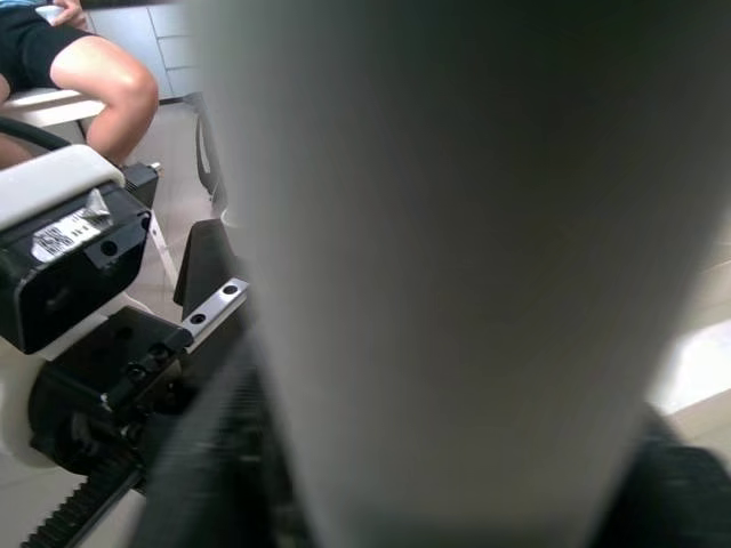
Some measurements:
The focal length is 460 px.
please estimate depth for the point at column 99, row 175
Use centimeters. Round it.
12 cm
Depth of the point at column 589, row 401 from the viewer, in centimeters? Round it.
6 cm
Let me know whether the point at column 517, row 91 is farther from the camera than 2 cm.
yes
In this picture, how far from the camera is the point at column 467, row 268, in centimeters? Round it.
5 cm
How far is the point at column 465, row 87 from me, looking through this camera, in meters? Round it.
0.04 m
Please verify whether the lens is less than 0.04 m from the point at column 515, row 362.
no
